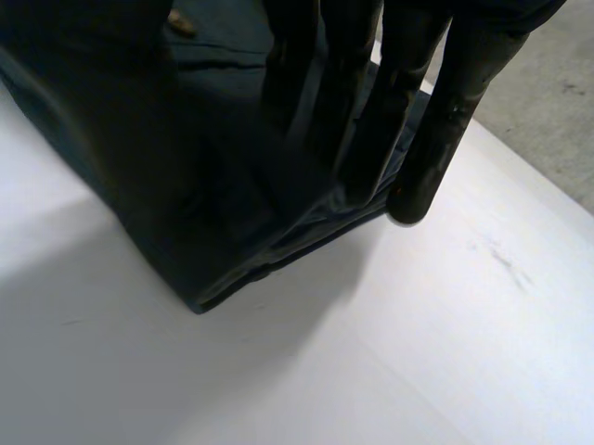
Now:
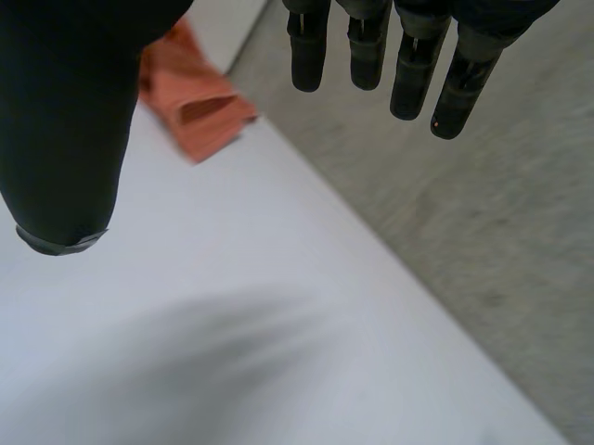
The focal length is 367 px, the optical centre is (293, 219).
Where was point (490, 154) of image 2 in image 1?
out of view
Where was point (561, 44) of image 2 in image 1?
out of view
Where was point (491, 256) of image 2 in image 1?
out of view
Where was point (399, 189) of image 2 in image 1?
out of view
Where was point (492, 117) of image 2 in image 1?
out of view
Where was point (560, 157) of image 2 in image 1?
out of view
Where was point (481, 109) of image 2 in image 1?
out of view
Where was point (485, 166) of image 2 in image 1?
out of view
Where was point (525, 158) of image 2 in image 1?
out of view
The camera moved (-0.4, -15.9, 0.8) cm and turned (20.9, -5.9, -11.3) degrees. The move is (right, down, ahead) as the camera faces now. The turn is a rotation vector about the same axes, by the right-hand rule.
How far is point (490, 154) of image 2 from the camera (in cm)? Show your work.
In image 1: out of view, so can't triangulate
Depth by eye ≈ 57.9 cm
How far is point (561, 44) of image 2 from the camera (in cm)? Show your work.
In image 1: out of view, so can't triangulate
Depth by eye ≈ 52.5 cm
